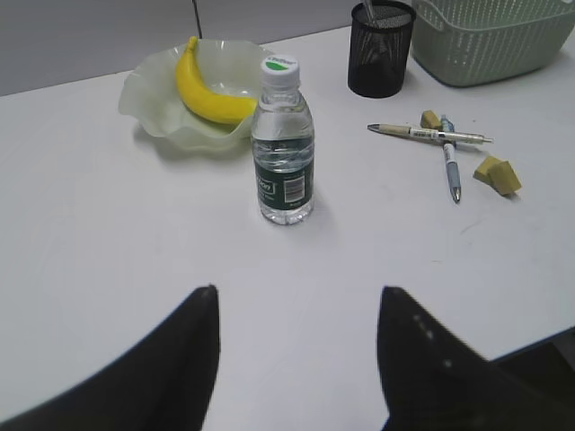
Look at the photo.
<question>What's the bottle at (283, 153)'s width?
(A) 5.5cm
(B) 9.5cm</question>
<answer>(A) 5.5cm</answer>
